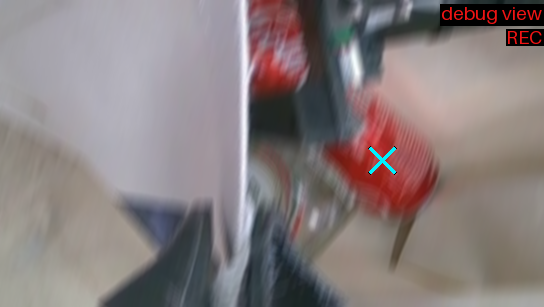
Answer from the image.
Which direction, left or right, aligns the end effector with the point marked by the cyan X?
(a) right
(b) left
a
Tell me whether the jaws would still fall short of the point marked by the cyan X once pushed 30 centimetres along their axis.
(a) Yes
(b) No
b
